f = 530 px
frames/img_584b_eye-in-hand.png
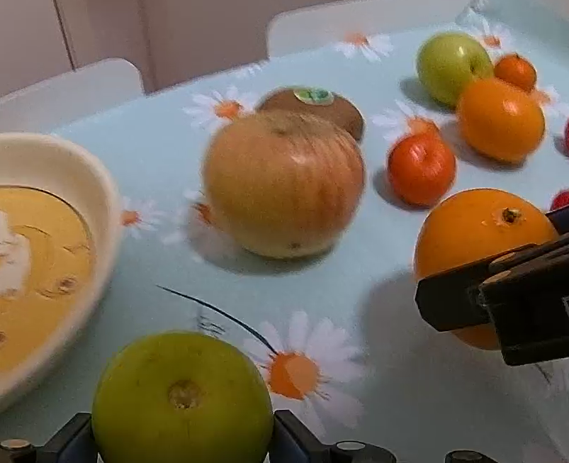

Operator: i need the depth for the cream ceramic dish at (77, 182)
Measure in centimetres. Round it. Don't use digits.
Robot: twenty-six centimetres
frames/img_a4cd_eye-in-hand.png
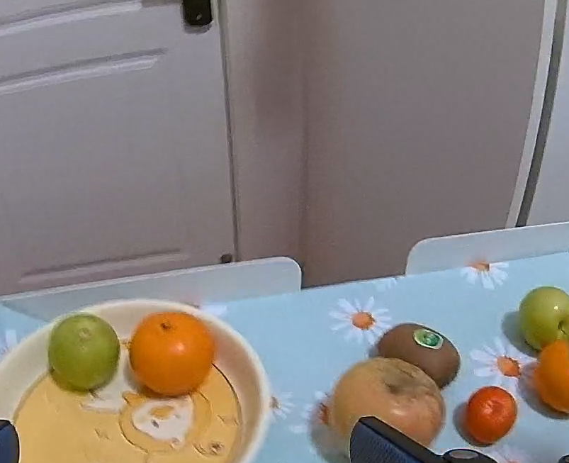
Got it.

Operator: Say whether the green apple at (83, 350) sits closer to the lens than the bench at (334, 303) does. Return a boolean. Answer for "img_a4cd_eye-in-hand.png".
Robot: true
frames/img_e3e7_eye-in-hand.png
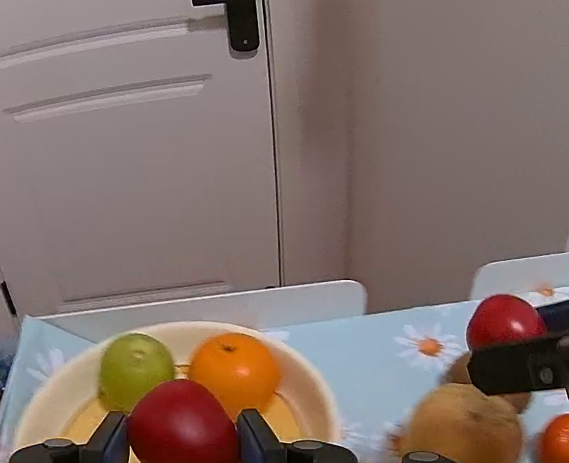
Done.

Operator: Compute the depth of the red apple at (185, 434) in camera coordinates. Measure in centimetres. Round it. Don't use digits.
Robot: thirteen centimetres
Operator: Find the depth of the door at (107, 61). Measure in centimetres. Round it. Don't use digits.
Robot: one hundred eleven centimetres
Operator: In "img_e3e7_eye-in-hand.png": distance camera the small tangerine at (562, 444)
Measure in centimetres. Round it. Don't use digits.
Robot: twenty-nine centimetres
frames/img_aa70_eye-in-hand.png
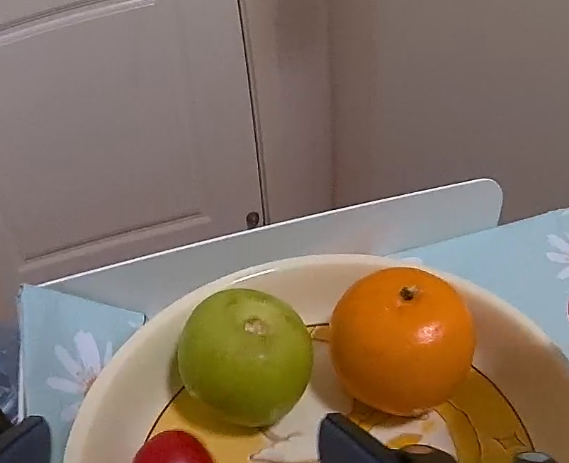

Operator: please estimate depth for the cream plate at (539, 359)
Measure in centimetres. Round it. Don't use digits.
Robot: twenty centimetres
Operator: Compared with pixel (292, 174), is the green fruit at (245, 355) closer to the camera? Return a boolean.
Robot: true
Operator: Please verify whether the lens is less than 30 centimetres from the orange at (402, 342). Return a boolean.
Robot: true
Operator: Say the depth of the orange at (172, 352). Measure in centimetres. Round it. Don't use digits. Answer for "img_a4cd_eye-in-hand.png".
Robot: thirty-four centimetres
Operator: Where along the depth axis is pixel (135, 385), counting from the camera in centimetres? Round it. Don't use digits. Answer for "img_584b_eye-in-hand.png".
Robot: twelve centimetres
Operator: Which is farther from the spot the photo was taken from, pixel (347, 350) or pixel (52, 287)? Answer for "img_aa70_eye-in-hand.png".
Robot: pixel (52, 287)
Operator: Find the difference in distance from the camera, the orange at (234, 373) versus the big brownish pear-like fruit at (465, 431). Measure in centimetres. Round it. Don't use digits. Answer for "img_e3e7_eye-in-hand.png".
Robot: six centimetres
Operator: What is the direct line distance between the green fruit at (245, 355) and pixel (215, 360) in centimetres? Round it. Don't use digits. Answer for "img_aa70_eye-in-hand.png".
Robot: one centimetre
